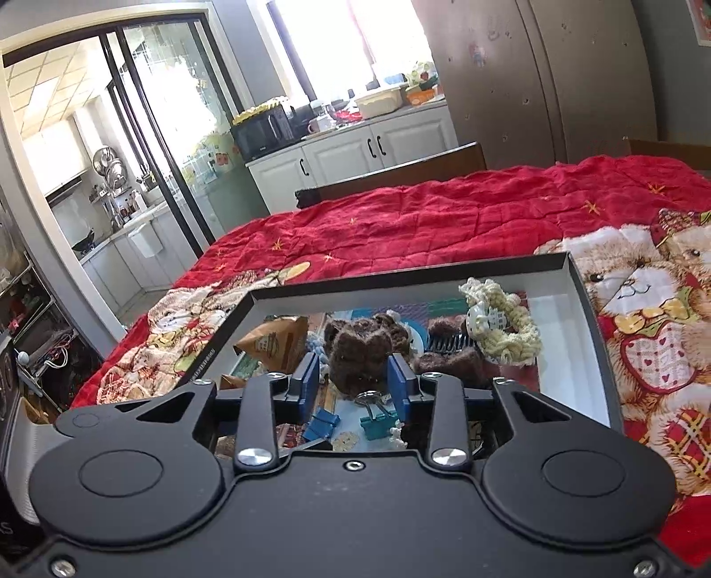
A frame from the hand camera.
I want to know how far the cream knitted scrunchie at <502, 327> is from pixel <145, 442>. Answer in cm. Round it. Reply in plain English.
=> My estimate is 20 centimetres.
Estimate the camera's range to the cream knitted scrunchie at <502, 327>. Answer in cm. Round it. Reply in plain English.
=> Its depth is about 20 centimetres.
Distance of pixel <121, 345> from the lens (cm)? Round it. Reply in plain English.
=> That's 45 centimetres.
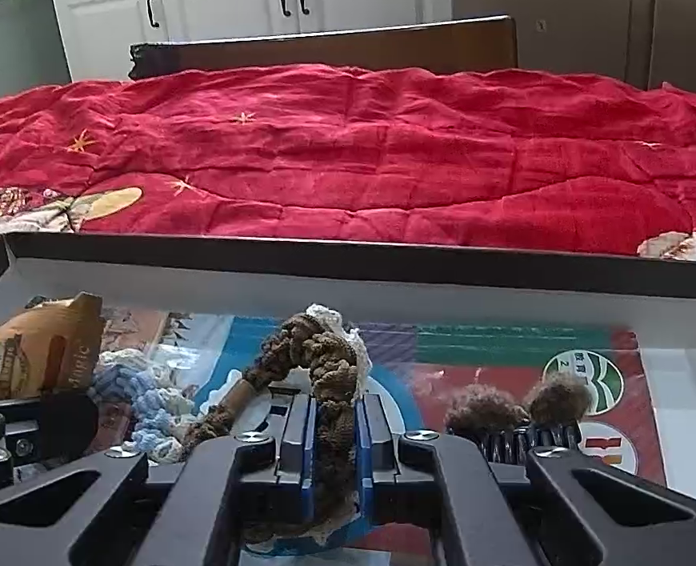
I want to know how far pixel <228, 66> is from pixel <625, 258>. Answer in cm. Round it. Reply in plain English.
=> My estimate is 57 centimetres.
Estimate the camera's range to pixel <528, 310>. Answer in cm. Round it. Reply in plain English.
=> Its depth is about 21 centimetres.
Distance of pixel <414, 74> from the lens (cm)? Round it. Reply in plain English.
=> That's 46 centimetres.
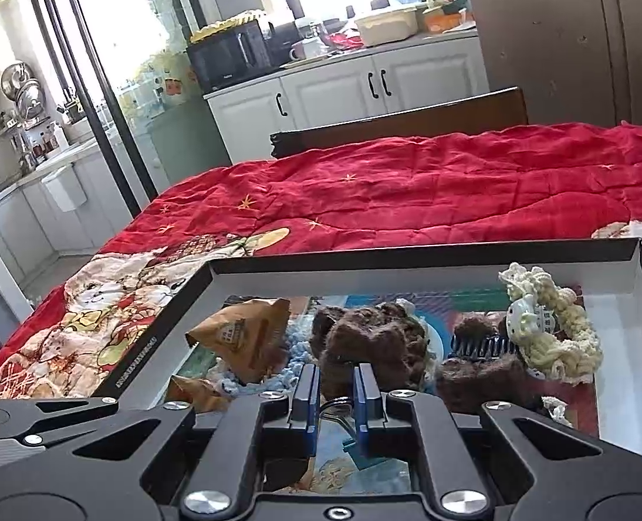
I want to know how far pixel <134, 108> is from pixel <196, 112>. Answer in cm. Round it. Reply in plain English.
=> My estimate is 38 centimetres.
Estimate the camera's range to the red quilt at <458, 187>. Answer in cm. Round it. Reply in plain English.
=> Its depth is about 40 centimetres.
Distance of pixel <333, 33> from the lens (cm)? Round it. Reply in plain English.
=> That's 188 centimetres.
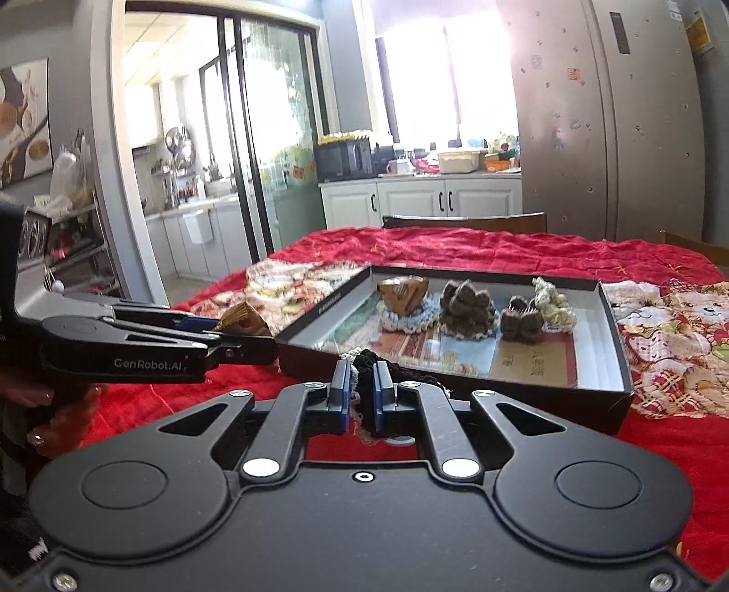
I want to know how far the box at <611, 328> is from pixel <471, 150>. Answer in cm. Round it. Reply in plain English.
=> My estimate is 189 centimetres.
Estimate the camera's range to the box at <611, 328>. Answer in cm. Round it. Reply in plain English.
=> Its depth is about 27 centimetres.
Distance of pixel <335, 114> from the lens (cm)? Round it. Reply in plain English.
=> That's 242 centimetres.
